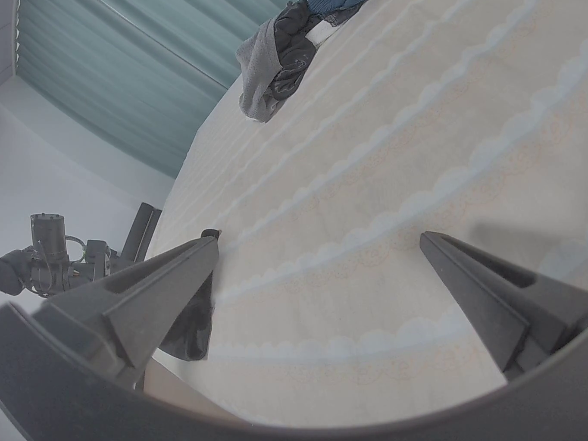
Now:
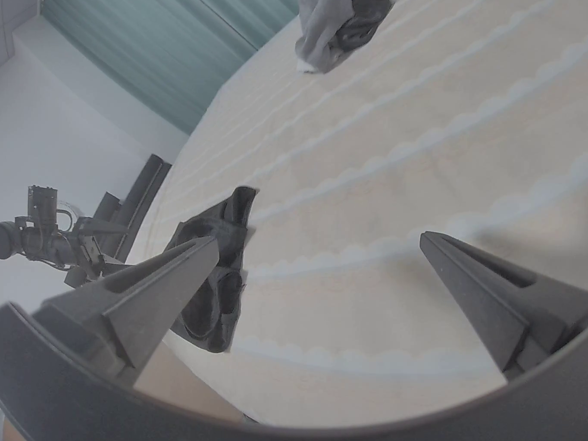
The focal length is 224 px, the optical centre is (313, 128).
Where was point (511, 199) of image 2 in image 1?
[357, 232]
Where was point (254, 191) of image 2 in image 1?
[218, 232]
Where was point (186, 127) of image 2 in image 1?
[172, 171]
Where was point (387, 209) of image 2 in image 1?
[289, 241]
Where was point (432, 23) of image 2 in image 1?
[337, 71]
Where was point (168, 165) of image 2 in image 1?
[158, 212]
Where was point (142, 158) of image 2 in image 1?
[133, 207]
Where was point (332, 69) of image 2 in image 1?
[270, 118]
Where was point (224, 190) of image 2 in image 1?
[199, 232]
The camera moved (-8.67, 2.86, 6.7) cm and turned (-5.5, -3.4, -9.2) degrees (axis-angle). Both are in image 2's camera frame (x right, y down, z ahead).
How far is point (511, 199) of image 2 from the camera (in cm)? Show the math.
Same point in image 1: (357, 232)
Lens distortion: too large to triangulate
Estimated depth ≈ 10.4 cm
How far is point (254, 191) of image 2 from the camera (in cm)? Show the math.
Same point in image 1: (218, 232)
Lens distortion: too large to triangulate
Estimated depth ≈ 31.8 cm
